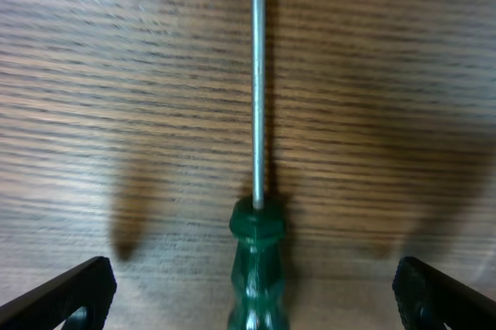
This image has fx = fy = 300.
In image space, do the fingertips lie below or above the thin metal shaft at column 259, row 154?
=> below
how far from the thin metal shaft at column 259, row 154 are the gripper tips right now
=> 4.0 cm
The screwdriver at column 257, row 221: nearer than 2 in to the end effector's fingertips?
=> yes
